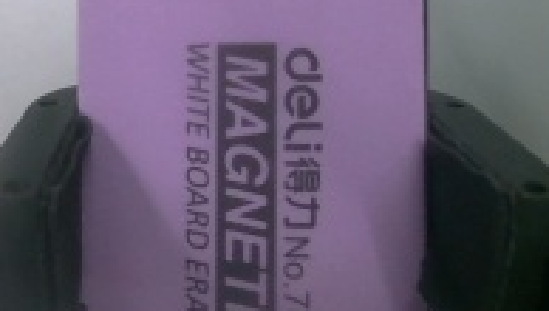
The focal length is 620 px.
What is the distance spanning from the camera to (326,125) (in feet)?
0.271

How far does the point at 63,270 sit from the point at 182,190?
0.062ft

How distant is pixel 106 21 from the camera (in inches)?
3.20

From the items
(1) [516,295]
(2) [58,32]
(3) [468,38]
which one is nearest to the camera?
(1) [516,295]

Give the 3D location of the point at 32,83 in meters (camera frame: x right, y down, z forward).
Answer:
(-0.076, -0.022, 0.183)

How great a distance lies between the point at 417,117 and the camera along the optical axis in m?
0.085

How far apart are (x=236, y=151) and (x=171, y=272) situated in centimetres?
1.9

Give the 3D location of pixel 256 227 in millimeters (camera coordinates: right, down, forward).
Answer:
(-3, 9, 84)

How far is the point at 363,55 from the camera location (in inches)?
3.25

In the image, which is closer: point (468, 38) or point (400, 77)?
point (400, 77)

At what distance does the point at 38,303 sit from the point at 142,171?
0.88 inches

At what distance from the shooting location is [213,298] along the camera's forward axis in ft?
0.278

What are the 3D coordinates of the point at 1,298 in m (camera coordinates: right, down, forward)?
(-0.032, 0.017, 0.070)

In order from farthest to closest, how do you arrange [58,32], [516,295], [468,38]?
[58,32] → [468,38] → [516,295]

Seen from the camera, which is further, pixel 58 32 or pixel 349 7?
pixel 58 32

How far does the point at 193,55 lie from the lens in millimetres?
81

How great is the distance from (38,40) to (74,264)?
13.0cm

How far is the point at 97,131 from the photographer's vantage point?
0.084 meters

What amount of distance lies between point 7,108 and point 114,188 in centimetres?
11.4

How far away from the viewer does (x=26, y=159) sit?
0.241ft

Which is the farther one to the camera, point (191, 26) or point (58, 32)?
point (58, 32)

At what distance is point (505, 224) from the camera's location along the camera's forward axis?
0.072m

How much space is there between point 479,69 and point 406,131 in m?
0.083
